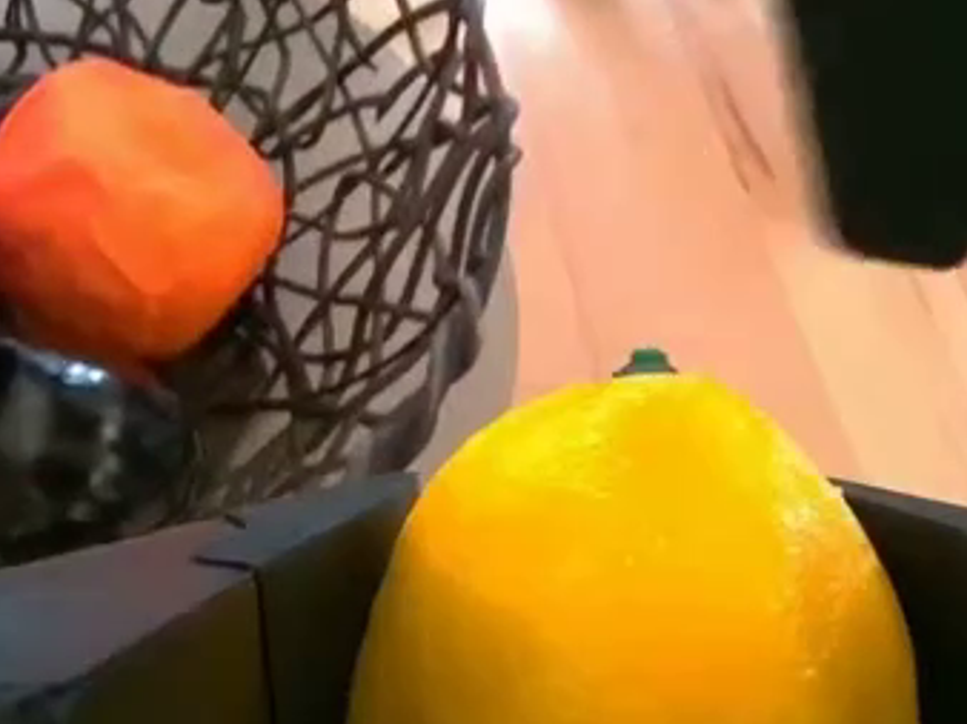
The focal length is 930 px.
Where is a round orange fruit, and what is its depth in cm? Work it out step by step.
Location: (124, 210)
Edge pixels: (21, 315), (214, 108)
Span in pixels = sqrt((214 - 21)^2 + (315 - 108)^2) = 283 px
True span ≈ 7.1 cm
Distance = focal length * true span / span in pixels = 930 * 7.1 / 283 = 23.3 cm
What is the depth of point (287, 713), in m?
0.067
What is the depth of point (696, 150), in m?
0.417
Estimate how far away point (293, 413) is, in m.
0.262
